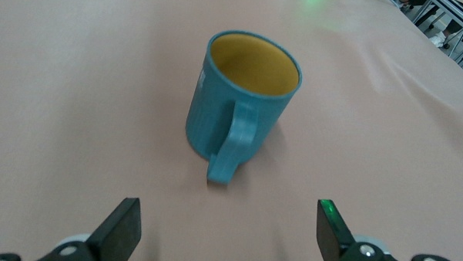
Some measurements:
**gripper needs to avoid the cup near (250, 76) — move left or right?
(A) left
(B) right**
(A) left

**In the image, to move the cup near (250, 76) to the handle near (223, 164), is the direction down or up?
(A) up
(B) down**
(B) down

